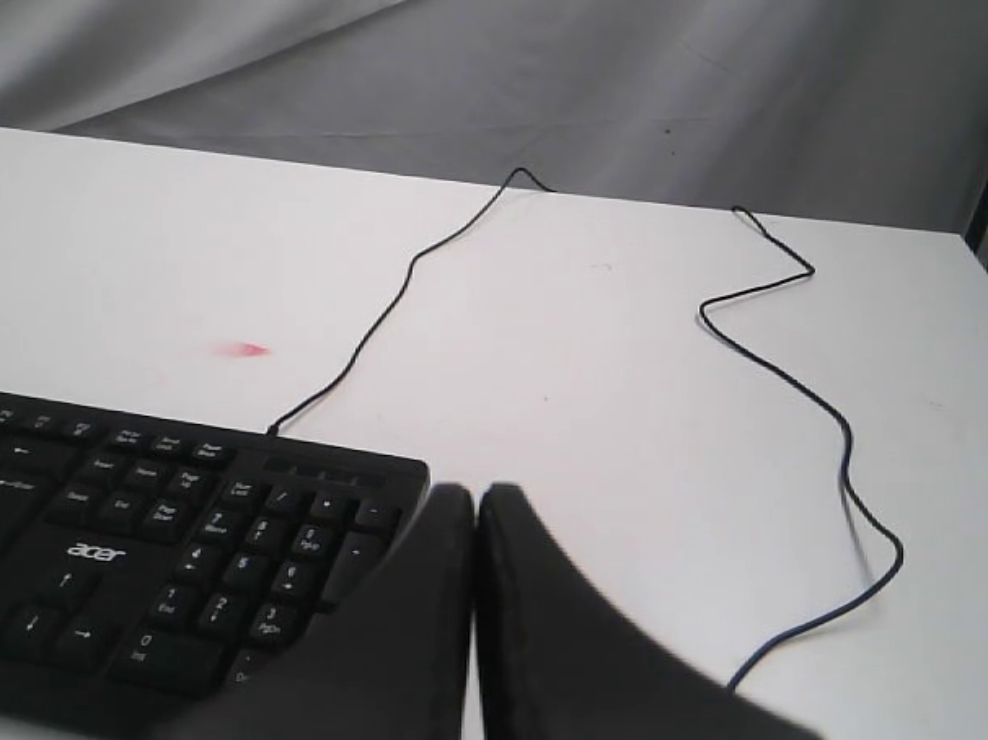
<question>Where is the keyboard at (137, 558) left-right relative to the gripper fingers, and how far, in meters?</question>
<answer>0.118 to the left</answer>
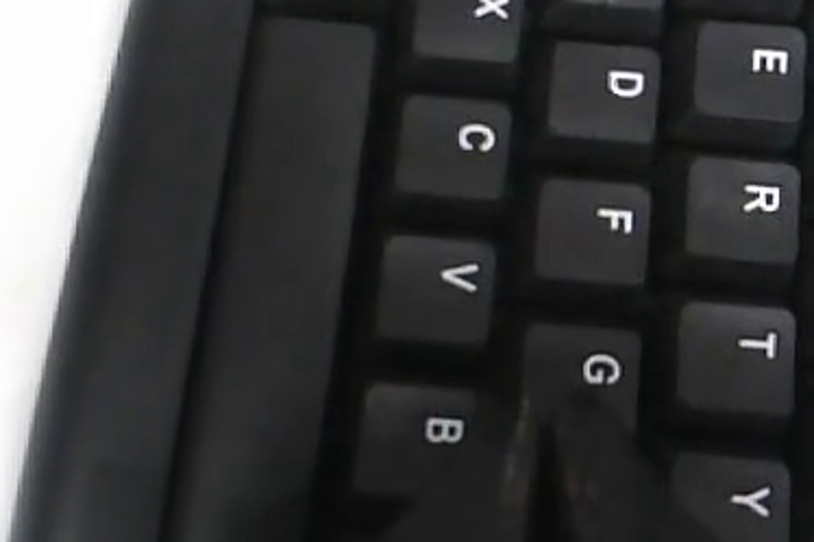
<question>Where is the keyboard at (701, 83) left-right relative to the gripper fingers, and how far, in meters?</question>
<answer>0.022 to the right</answer>
